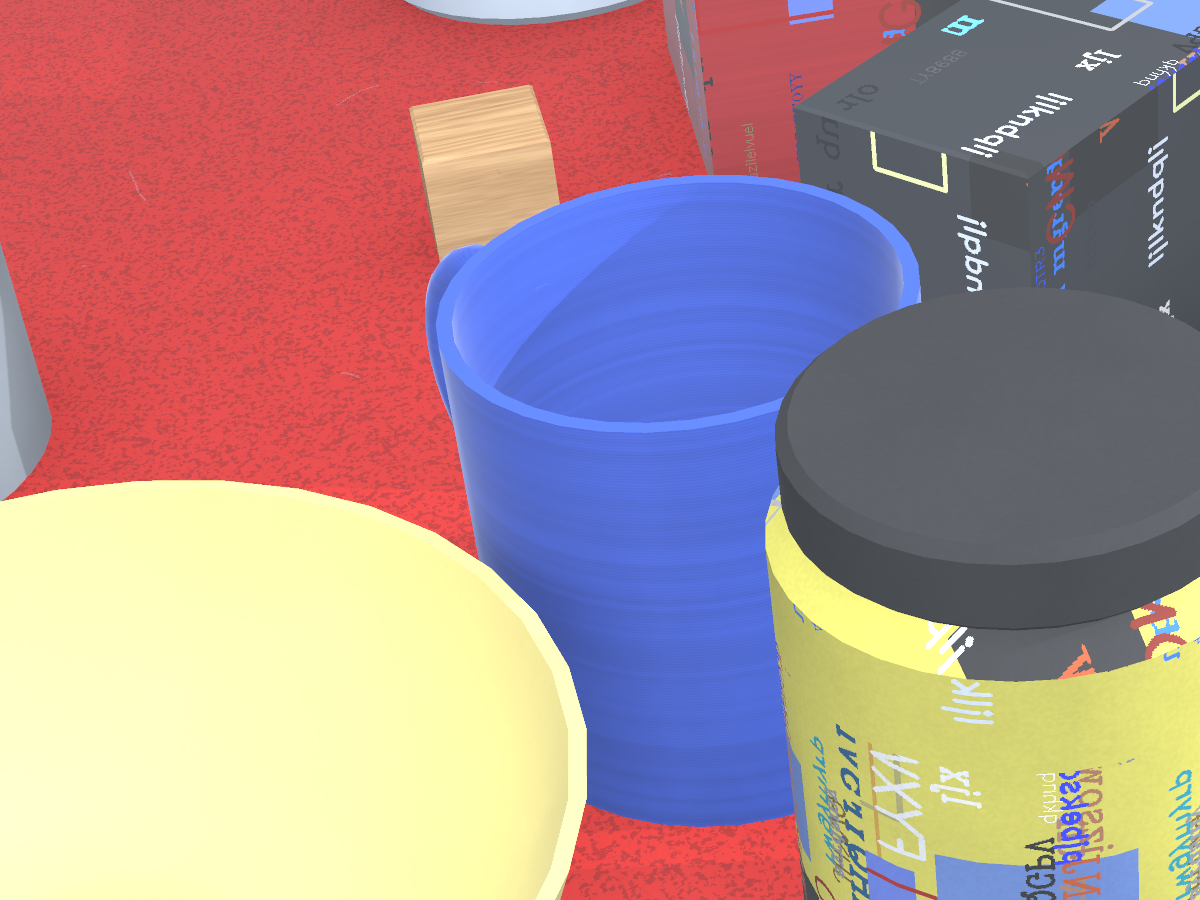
**Question:** Verify: the mug near (654, 498) has smaller depth from the camera than the block near (483, 165). Return a boolean.
**Answer:** True

**Question:** i need the depth for point (911, 867)
Answer in centimetres. Just the number.
**Answer:** 38.5

**Question:** what is distance of point (430, 842) to the camera
Answer in centimetres. Just the number.
**Answer:** 47.2

